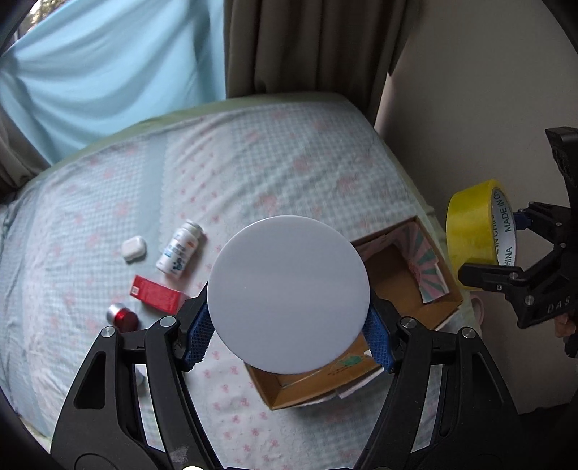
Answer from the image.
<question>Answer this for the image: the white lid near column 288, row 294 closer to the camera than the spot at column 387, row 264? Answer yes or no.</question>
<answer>yes</answer>
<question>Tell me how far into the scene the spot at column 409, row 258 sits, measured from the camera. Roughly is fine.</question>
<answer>36 centimetres</answer>
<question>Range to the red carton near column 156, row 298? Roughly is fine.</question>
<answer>30 centimetres</answer>
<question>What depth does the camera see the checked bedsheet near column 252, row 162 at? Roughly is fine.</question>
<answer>49 centimetres</answer>
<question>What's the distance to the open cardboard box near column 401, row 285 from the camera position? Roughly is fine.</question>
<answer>36 centimetres</answer>
